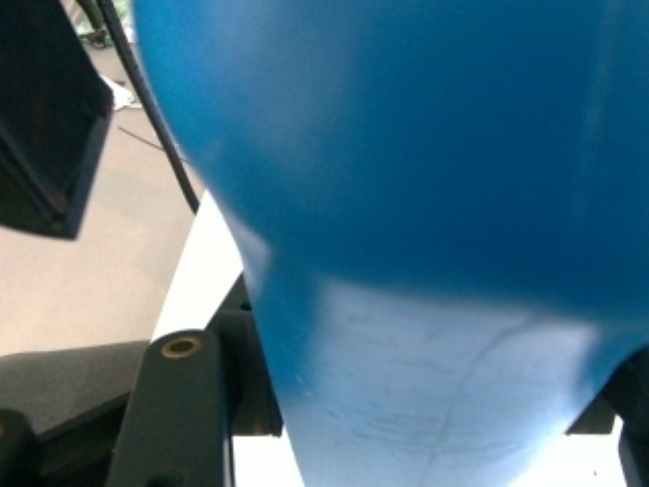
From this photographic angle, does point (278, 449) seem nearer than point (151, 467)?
No

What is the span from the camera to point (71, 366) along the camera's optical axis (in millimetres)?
443

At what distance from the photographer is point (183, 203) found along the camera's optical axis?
1392mm

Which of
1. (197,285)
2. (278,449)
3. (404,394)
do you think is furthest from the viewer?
(197,285)

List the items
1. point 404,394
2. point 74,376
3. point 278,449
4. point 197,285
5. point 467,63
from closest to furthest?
point 467,63 < point 404,394 < point 278,449 < point 197,285 < point 74,376

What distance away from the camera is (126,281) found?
3.963 ft

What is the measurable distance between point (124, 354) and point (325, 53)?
481 mm

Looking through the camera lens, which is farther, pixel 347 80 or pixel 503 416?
pixel 503 416

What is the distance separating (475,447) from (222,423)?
41mm

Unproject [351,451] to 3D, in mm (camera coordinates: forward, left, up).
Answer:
(79, -5, -37)

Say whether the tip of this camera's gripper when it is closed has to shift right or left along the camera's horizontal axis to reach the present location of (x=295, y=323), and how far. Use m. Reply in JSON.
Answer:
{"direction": "left", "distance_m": 0.022}

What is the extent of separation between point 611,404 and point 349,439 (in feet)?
0.148

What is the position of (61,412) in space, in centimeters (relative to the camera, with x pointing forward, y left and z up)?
(40.2, 22.7, -14.7)

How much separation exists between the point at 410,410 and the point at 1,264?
4.824ft

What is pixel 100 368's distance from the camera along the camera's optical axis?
1.446 feet

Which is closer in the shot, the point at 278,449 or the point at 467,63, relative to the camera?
the point at 467,63

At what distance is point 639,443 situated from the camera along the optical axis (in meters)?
0.063

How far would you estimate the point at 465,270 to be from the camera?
42 millimetres

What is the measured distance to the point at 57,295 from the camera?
1181 millimetres

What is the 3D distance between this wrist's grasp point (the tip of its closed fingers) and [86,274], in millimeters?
1290

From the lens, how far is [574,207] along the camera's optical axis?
38mm

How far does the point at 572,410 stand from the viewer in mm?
69

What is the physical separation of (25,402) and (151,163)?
121.6 centimetres

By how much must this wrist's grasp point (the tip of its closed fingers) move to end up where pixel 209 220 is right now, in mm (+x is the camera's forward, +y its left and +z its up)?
(283, 117, 27)

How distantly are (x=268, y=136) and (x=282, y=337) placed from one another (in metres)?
0.032

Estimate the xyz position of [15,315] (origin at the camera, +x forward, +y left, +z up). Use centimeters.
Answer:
(114.5, 75.6, -17.7)

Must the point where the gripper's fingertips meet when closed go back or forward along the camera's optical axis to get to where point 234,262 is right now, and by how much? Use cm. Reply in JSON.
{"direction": "forward", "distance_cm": 25.3}
